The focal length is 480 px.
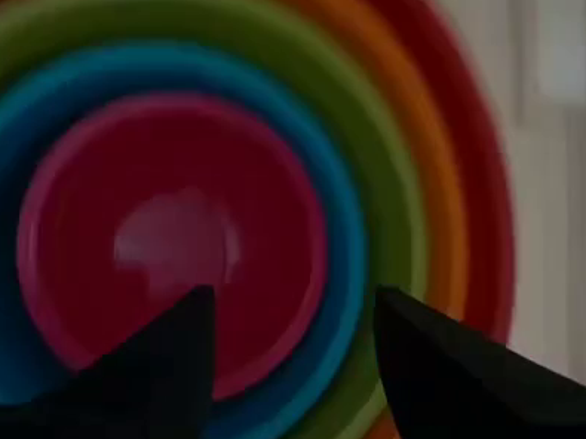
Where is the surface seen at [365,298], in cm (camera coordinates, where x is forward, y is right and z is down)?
(19.2, 2.8, 3.1)

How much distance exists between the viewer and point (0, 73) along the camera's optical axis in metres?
0.17

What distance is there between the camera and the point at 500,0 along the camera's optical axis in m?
0.34

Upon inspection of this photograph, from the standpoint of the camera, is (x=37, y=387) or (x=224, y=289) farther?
(x=224, y=289)

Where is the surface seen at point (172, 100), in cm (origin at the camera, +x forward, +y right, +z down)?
(18.8, -4.8, -4.7)

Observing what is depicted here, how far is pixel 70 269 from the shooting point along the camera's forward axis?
0.18 meters

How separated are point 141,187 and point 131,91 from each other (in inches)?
1.54

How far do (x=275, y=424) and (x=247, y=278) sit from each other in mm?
58

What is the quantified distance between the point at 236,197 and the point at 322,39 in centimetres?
7.2

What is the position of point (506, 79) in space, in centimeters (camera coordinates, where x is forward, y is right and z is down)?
(33.7, 14.3, -9.4)

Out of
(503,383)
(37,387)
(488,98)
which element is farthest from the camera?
(488,98)

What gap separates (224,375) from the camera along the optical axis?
0.580ft

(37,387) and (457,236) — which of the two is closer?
(37,387)

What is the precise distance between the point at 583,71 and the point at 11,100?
1.218 ft

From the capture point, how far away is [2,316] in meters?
0.17

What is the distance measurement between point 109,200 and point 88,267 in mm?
28

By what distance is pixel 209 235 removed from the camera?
0.669 feet

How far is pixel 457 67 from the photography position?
0.20 meters

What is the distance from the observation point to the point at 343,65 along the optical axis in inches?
7.59

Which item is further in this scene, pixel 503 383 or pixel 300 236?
pixel 300 236

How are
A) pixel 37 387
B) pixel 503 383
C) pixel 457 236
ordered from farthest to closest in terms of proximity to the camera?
pixel 457 236
pixel 37 387
pixel 503 383

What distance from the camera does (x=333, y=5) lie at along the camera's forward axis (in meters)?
0.19

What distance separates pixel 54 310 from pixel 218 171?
84 millimetres
